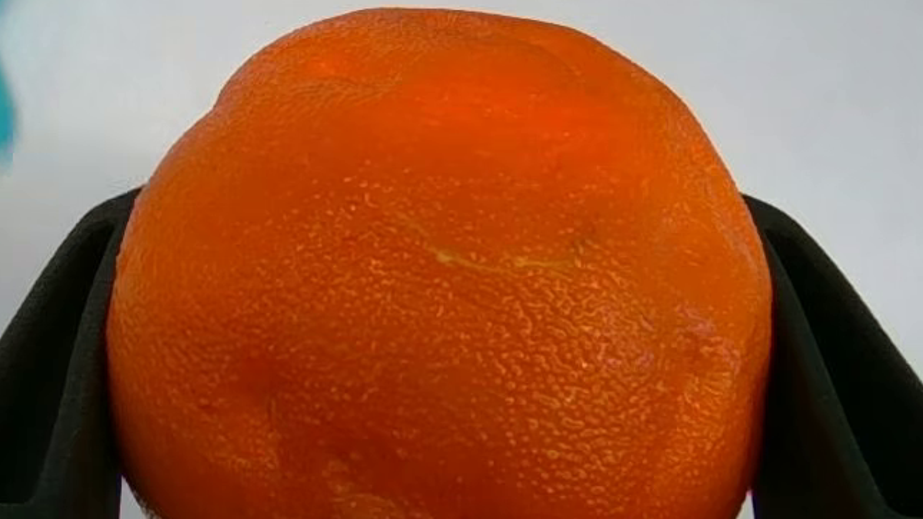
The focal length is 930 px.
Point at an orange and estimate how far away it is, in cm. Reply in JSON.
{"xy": [438, 332], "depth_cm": 7.8}
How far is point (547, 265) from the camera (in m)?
0.080
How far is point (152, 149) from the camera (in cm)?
26.5
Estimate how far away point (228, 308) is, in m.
0.084
